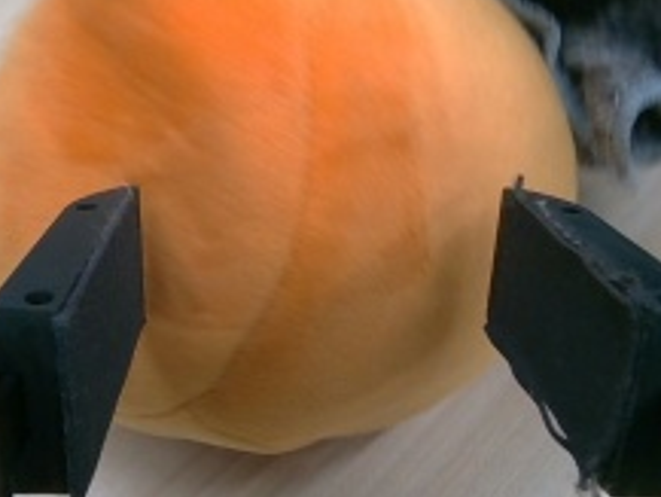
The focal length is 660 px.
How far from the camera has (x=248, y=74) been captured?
0.111 meters

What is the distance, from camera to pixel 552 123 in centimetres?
14.1

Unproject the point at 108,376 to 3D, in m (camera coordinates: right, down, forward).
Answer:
(-0.028, 0.016, 0.083)

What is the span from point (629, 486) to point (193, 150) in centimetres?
7.2

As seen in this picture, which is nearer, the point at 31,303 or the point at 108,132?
the point at 31,303

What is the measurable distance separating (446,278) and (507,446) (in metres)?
0.085

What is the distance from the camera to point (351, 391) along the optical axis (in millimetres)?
132

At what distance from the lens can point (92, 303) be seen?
0.075m

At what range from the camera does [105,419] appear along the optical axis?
0.268 feet

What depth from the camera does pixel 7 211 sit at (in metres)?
0.110

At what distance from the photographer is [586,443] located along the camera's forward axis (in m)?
0.084

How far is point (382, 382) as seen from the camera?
13.4cm

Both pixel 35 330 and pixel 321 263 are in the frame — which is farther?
pixel 321 263

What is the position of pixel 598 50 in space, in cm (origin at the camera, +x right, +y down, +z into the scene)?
(5.8, -4.3, 14.7)

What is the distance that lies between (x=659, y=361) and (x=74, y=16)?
0.343 feet

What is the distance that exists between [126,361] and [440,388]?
69mm

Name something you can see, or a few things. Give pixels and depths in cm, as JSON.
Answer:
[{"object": "orange plush", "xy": [287, 160], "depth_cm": 11.4}]

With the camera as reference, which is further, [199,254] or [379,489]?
[379,489]
